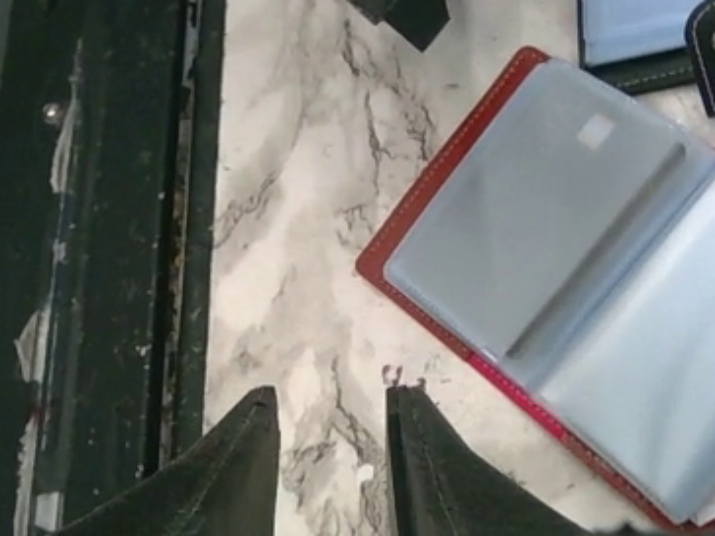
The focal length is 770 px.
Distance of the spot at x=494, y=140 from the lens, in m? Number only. 0.269
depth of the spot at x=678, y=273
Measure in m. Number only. 0.229
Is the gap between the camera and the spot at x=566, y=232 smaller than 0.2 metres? No.
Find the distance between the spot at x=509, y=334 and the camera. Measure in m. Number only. 0.247
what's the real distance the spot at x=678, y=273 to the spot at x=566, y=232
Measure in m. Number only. 0.037
